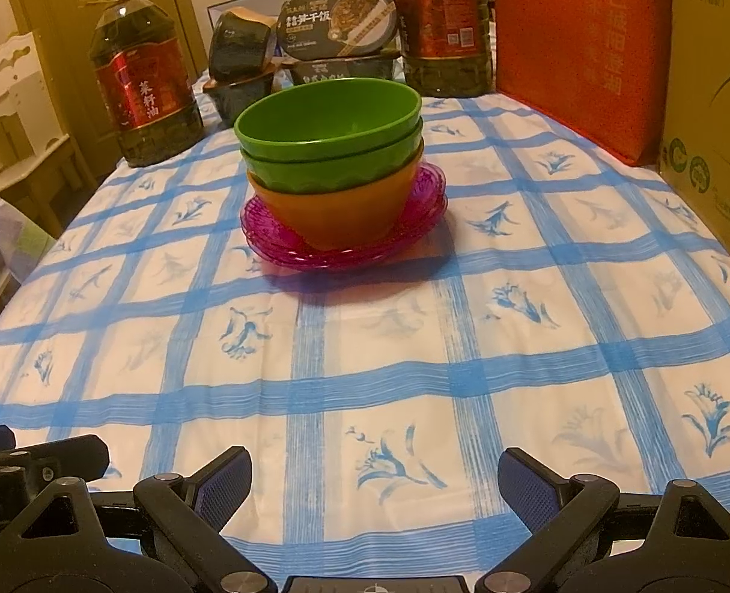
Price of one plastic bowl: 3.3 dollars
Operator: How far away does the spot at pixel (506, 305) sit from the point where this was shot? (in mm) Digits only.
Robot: 336
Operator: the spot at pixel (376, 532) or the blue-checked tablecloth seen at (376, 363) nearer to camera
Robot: spot at pixel (376, 532)
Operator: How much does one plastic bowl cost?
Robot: 3.3 dollars
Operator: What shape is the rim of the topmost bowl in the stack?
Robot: The rim of the topmost bowl is round.
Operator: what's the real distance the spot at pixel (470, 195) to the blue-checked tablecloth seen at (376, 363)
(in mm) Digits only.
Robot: 237
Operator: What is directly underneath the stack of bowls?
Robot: A magenta dish is directly underneath the stack of bowls.
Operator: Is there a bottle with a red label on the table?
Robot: Yes, there is.
